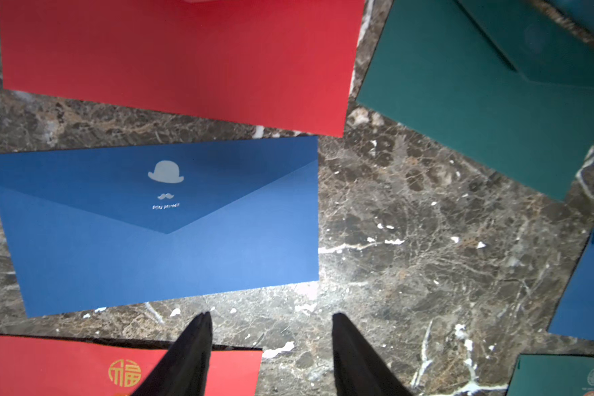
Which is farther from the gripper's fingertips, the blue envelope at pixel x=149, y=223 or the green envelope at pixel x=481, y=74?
the green envelope
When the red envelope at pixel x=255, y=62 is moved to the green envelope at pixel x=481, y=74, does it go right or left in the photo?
right
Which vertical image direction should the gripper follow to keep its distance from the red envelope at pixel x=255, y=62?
down
